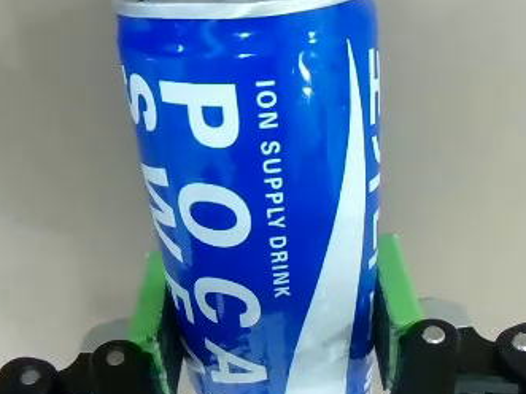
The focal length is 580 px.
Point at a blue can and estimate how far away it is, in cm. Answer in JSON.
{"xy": [250, 56], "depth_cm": 9.0}
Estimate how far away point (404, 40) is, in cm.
14.0
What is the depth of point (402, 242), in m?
0.165
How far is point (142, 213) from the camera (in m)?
0.166
